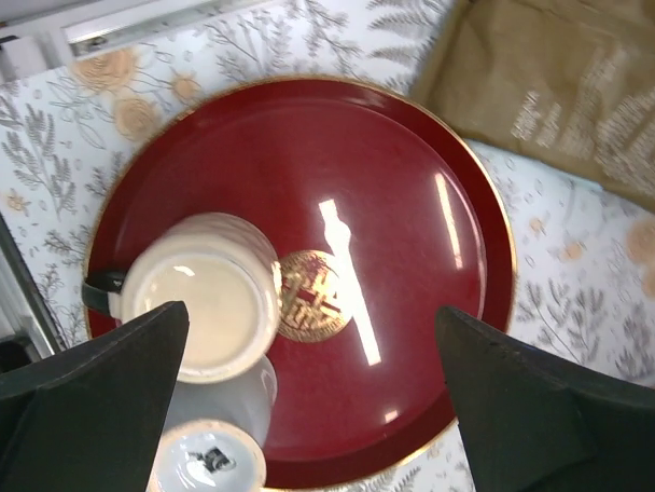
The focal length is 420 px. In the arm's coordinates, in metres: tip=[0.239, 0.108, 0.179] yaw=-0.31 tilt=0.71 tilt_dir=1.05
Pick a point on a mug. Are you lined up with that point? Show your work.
Mug: at (212, 261)
Where the gripper would land if lowered straight down: (275, 249)
Gap right in the picture ~ -0.038 m
Gap up in the picture ~ 0.006 m (as if seen from straight overhead; perspective puts the point's pixel below the landing spot)
Picture right, in the arm's axes = (cos(yaw), sin(yaw)) = (cos(-0.31), sin(-0.31)) = (0.952, -0.305)
Picture up, in the arm's axes = (-sin(yaw), cos(yaw)) = (0.305, 0.952)
Move = gap right * picture right + gap up * picture up = -0.038 * (0.952, -0.305) + 0.006 * (0.305, 0.952) = (-0.034, 0.017) m
Goal = tip + move = (0.239, 0.108) + (-0.034, 0.017) = (0.205, 0.125) m
Length of the move = sqrt((-0.034)**2 + 0.017**2) = 0.038 m
Lined up (within 0.02 m)? 0.038 >= 0.02, so no
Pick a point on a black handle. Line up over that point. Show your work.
Black handle: at (93, 299)
Where the gripper would land if lowered straight down: (275, 249)
Gap right in the picture ~ -0.106 m
Gap up in the picture ~ -0.018 m
Picture right, in the arm's axes = (cos(yaw), sin(yaw)) = (cos(-0.31), sin(-0.31)) = (0.952, -0.305)
Picture up, in the arm's axes = (-sin(yaw), cos(yaw)) = (0.305, 0.952)
Move = gap right * picture right + gap up * picture up = -0.106 * (0.952, -0.305) + (-0.018) * (0.305, 0.952) = (-0.106, 0.015) m
Goal = tip + move = (0.239, 0.108) + (-0.106, 0.015) = (0.133, 0.123) m
Length of the move = sqrt((-0.106)**2 + 0.015**2) = 0.107 m
Lined up to begin with (within 0.02 m)? 0.107 >= 0.02, so no
